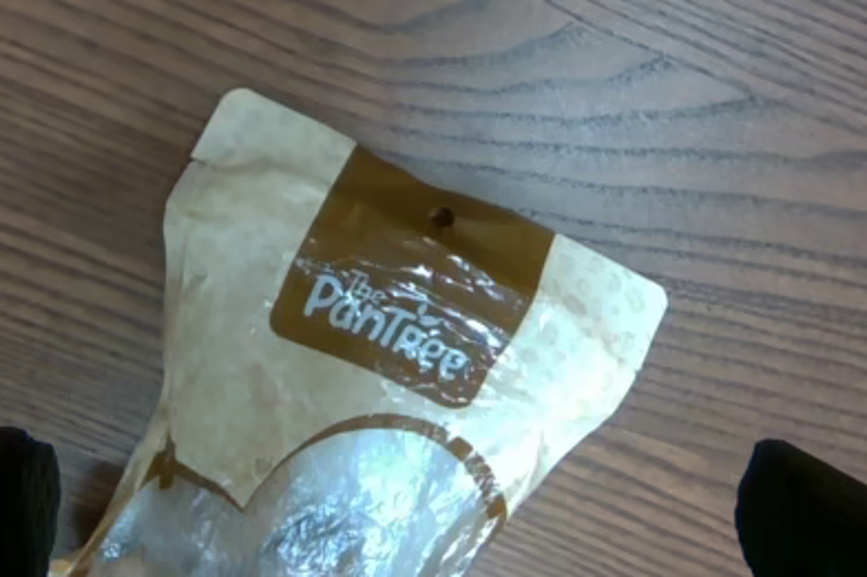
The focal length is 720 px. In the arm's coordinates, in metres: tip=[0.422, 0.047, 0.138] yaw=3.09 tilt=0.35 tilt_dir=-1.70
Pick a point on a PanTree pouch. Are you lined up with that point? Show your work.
PanTree pouch: pixel (405, 339)
Spot straight below the gripper: (378, 292)
Gap right in the image ≈ 0.009 m
Gap up in the image ≈ -0.015 m
Image right, in the arm's axes = (cos(yaw), sin(yaw)) = (cos(3.09), sin(3.09)) = (-0.999, 0.052)
Image up, in the arm's axes = (-sin(yaw), cos(yaw)) = (-0.052, -0.999)
Move = gap right × image right + gap up × image up = 0.009 × (-0.999, 0.052) + (-0.015) × (-0.052, -0.999) = (-0.008, 0.015) m
Goal = tip + move = (0.422, 0.047) + (-0.008, 0.015) = (0.414, 0.062) m
Length of the move = √((-0.008)² + 0.015²) = 0.017 m
Lined up (within 0.02 m)? 0.017 < 0.02, so yes
